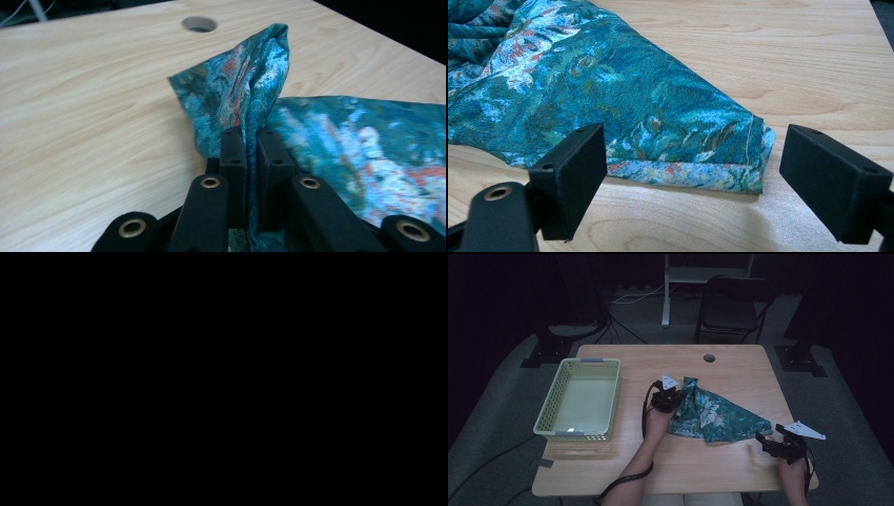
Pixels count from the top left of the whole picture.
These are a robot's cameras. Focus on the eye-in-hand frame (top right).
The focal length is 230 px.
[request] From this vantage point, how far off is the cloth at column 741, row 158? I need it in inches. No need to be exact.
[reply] 5in
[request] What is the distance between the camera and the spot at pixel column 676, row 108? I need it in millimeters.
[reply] 134mm
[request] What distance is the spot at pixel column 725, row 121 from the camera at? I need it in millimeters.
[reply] 126mm
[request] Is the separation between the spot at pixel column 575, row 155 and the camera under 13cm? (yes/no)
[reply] yes
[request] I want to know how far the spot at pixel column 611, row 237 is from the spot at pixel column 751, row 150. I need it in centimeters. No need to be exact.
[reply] 8cm
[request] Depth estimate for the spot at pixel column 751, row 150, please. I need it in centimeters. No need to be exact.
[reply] 11cm
